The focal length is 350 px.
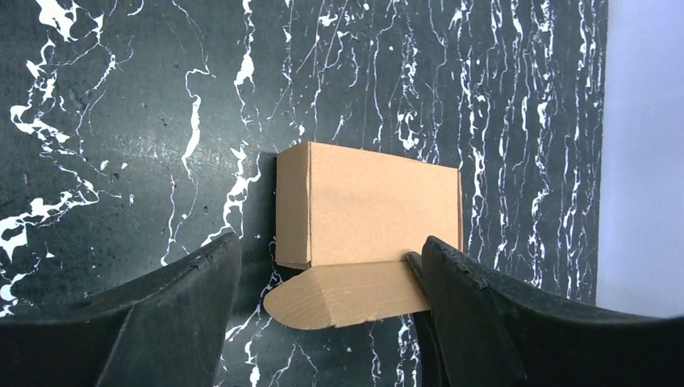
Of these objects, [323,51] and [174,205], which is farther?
[323,51]

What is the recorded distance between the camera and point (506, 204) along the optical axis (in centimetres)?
49.7

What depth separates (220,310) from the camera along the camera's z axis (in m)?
0.123

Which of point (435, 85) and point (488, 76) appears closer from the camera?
point (435, 85)

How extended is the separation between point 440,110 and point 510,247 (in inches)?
9.24

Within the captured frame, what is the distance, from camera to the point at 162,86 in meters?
0.252

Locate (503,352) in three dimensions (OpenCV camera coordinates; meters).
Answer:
(0.038, 0.035, 0.077)

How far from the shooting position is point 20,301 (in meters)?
0.210

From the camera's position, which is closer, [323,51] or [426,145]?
[323,51]

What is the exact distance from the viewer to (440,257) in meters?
0.122

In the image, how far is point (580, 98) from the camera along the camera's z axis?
0.626 metres

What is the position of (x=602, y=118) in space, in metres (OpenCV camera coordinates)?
(0.526, -0.156, 0.681)

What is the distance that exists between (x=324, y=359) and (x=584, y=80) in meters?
0.672

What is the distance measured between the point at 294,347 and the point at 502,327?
0.268 meters

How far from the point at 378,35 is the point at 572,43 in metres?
0.457

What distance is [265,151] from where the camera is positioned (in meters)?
0.296

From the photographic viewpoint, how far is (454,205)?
0.348 meters

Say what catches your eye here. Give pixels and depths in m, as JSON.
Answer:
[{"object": "box", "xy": [380, 201], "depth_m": 0.294}]
